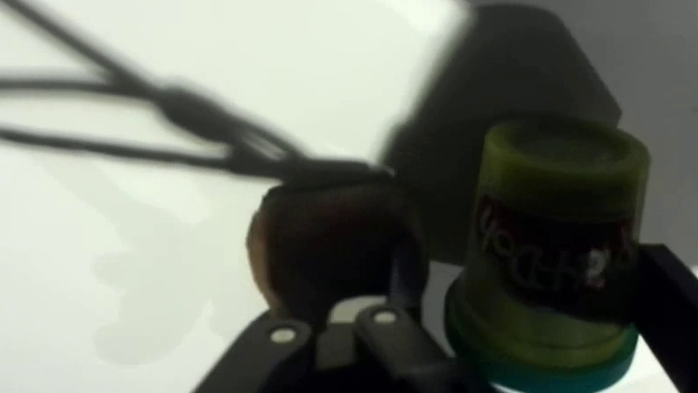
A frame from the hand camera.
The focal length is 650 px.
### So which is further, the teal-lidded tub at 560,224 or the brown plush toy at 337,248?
The brown plush toy.

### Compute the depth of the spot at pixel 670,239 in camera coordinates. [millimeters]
Around 186 millimeters.

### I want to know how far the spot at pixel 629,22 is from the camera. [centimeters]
Around 15.1 centimeters.

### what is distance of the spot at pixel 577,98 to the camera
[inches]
Around 6.5 inches.

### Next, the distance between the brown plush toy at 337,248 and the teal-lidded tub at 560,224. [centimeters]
Around 6.2 centimeters.

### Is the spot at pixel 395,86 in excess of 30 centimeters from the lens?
No.

